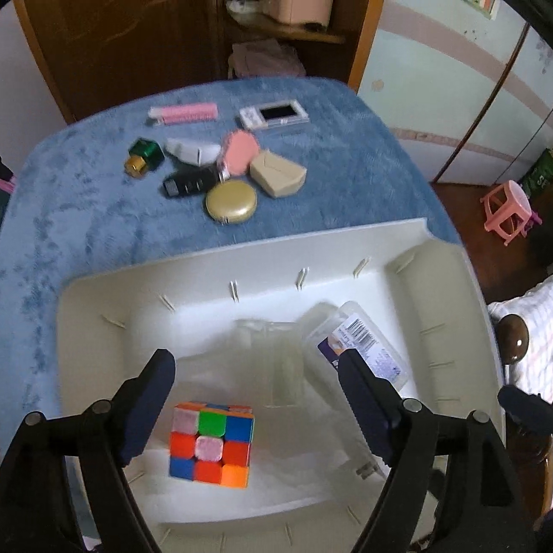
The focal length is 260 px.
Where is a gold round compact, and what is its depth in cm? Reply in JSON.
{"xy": [231, 202], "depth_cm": 25.3}
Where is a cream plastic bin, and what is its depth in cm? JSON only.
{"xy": [92, 340], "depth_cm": 17.2}
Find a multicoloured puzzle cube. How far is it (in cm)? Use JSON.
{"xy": [211, 445], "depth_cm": 14.4}
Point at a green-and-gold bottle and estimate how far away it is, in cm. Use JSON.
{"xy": [145, 156], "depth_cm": 26.2}
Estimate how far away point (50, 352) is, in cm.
20.9
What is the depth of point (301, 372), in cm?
21.2
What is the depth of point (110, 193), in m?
0.277
